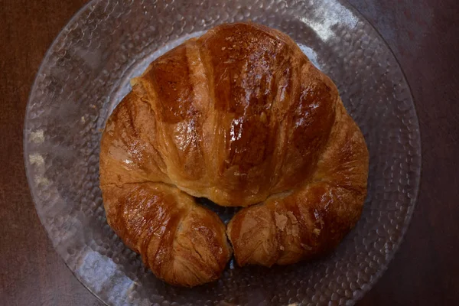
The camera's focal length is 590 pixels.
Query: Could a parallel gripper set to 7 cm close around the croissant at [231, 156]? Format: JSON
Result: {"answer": false}
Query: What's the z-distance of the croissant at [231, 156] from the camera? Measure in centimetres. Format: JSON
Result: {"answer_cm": 29.4}
